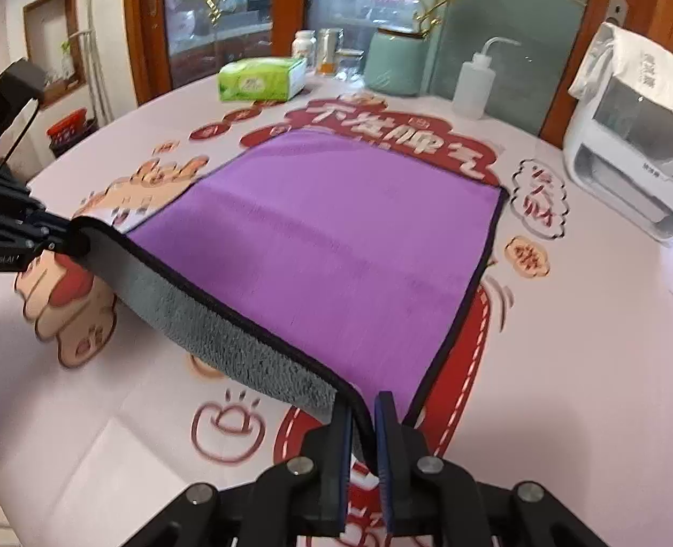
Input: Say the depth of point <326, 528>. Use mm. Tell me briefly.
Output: Roughly 55mm from the viewpoint.
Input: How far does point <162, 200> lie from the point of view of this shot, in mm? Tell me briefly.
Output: The camera is 310mm from point <162, 200>.
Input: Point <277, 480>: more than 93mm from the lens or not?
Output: no
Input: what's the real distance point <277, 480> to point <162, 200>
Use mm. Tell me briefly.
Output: My estimate is 327mm.
